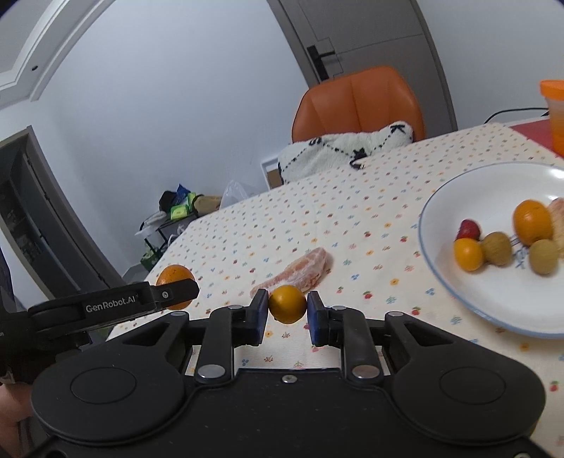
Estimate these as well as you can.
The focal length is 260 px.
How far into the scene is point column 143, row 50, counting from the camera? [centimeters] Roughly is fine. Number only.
133

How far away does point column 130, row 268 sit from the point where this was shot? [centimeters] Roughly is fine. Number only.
245

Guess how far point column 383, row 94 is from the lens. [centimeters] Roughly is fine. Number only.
73

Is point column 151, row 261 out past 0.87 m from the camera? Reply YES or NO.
YES

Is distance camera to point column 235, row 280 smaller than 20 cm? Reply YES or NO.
NO

